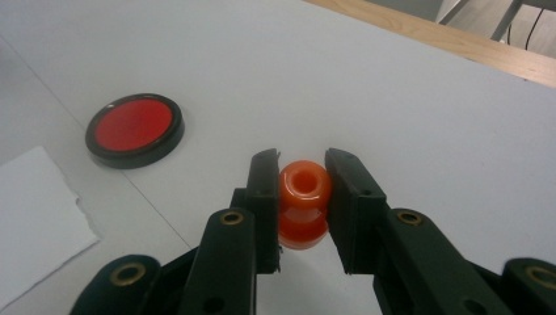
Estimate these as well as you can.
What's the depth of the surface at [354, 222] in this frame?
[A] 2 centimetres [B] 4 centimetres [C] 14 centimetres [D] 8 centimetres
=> D
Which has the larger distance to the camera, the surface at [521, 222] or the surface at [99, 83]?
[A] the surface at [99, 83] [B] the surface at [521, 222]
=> A
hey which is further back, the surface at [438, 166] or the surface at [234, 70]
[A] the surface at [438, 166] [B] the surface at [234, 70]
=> B
